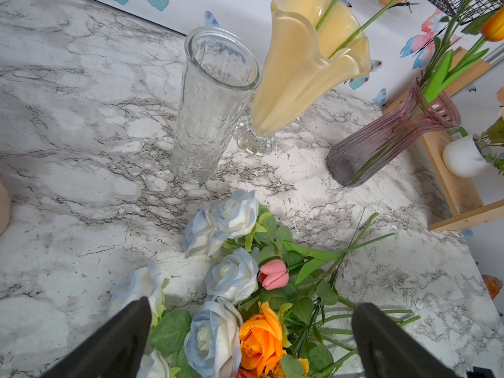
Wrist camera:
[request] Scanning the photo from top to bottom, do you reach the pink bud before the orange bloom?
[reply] yes
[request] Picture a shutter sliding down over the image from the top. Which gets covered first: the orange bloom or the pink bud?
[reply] the pink bud
